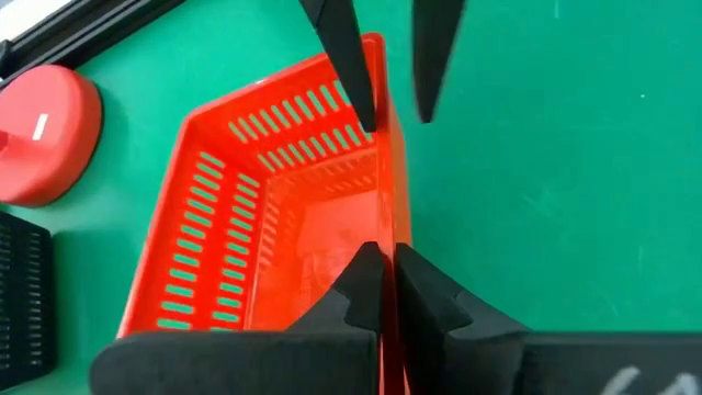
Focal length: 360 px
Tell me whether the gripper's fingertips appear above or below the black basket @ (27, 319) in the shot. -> Above.
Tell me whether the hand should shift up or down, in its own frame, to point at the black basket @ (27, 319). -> Down.
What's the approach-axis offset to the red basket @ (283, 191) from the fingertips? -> 3.5 in.
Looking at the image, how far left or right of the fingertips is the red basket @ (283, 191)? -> 1.9 in left.
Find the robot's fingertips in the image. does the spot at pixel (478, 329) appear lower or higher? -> Lower.
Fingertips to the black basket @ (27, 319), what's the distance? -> 12.8 in.
